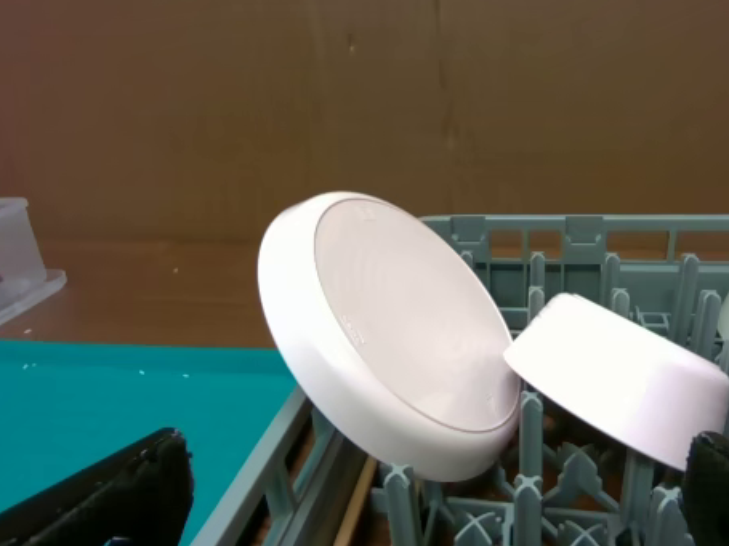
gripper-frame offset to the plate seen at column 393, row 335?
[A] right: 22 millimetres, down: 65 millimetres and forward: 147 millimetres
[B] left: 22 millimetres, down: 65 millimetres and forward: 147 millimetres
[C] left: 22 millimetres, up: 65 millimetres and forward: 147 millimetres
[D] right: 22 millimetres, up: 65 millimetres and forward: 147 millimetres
B
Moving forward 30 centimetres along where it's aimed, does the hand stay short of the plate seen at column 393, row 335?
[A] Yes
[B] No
B
